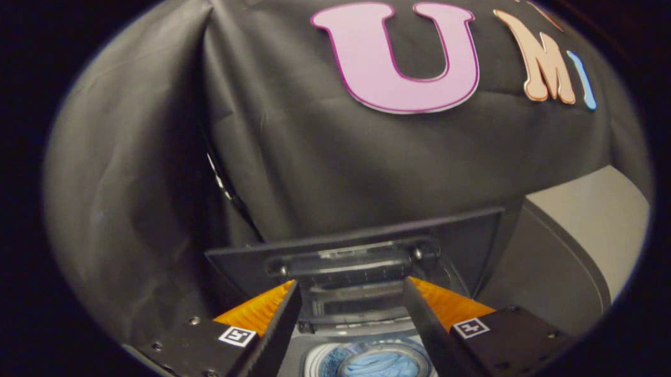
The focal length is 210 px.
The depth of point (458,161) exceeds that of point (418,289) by 9.7 inches.
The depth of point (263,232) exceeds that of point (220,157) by 2.9 inches.
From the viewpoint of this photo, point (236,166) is 14.9 inches away.
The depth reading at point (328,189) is 16.1 inches.
